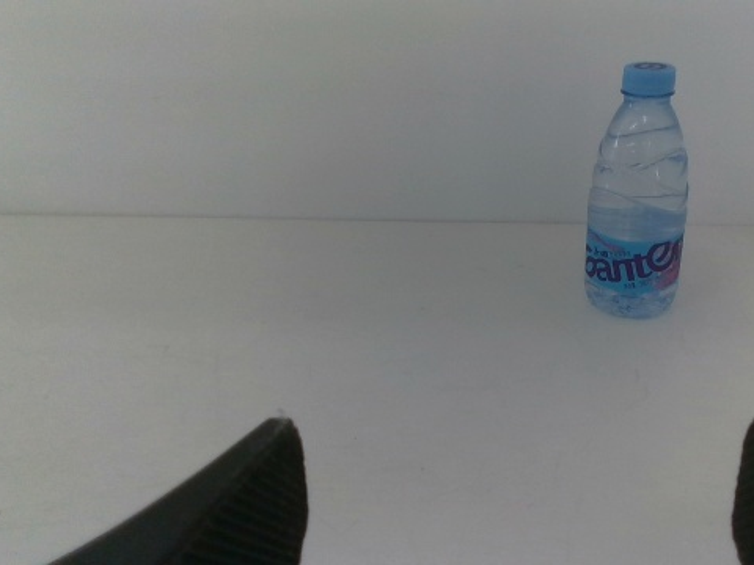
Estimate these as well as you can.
To grasp the bottle, what opening width is needed?
About 5.9 centimeters
What's the biggest dimension of the bottle?
About 16.2 centimeters
What's the depth of the bottle in this frame?
About 44.4 centimeters
